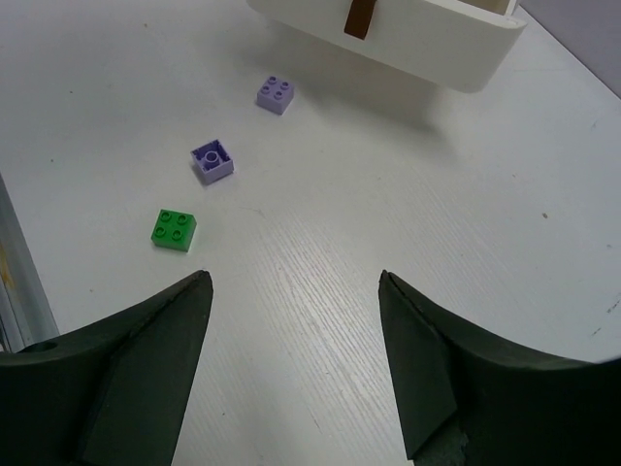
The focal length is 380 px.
How far does the light purple lego at x=275, y=96 sit from the purple brick at x=212, y=160, in millimetres? Number only.
Answer: 102
the light purple lego at x=275, y=96 broader than 10 millimeters
Reply YES or NO.
Answer: YES
What gripper opening do I need for the green brick at x=173, y=232, in millimetres? Number only.
Answer: 34
what is distance of the purple brick at x=212, y=160 to the camera
Give it in millimetres. Number only.
Answer: 397
